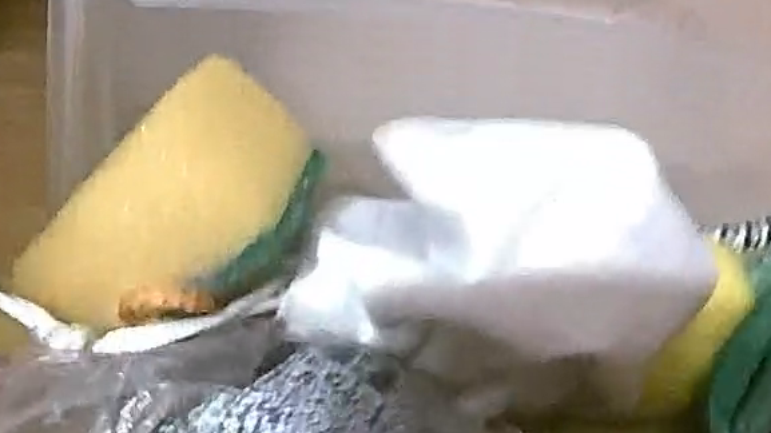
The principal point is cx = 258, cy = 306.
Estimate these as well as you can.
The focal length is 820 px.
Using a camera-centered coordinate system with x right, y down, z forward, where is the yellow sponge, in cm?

(-1.5, -1.4, 13.0)

